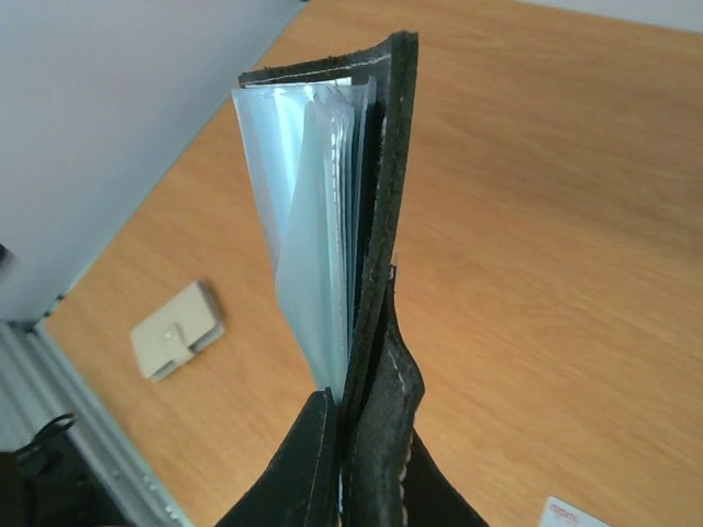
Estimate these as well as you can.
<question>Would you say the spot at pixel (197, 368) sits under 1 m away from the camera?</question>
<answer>Yes</answer>
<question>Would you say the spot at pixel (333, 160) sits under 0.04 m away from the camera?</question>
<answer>No</answer>
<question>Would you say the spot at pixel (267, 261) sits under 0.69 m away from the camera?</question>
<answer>Yes</answer>
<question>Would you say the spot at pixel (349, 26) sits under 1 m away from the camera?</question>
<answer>Yes</answer>
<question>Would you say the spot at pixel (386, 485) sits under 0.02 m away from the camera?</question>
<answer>No</answer>
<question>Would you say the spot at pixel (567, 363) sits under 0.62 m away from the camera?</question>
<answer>Yes</answer>
